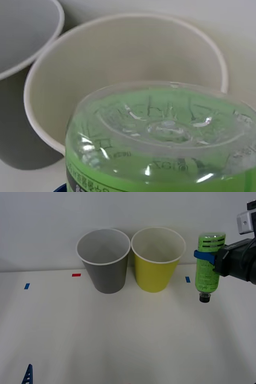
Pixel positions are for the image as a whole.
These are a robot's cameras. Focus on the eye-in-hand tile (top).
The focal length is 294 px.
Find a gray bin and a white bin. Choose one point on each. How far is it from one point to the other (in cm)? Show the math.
Gray bin: at (16, 56), depth ≈ 49.1 cm
White bin: at (123, 56), depth ≈ 39.8 cm
Difference in the image plane ≈ 19.2 cm
Depth difference = 49.1 − 39.8 = 9.3 cm
Total distance = √(difference in the image plane² + depth difference²) = √(19.2² + 9.3²) = 21.3 cm
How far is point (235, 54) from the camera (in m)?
0.358
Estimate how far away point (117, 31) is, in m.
0.371
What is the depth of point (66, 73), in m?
0.357
